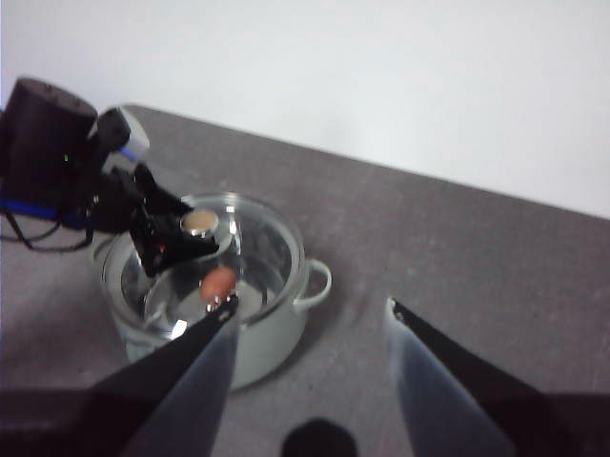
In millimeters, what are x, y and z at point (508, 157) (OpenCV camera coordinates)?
(362, -129, 799)

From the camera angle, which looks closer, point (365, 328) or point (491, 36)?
point (365, 328)

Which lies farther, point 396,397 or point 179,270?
point 179,270

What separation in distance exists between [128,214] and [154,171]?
45.5 cm

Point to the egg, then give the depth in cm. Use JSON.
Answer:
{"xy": [217, 282], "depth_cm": 55.3}

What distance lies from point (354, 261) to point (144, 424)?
65.0 cm

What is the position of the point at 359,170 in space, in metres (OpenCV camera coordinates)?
(0.099, -0.118, 0.898)

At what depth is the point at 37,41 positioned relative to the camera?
3.511 feet

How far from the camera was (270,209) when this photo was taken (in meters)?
0.586

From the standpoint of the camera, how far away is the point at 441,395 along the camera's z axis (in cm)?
8.8

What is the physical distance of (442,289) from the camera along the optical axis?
0.668m

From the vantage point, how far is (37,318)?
618mm

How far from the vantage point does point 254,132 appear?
1000mm

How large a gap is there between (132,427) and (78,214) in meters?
0.404

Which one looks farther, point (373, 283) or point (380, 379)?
point (373, 283)

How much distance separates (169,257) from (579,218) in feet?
2.364

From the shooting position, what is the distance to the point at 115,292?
0.495m

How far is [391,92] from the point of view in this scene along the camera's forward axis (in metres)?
0.811
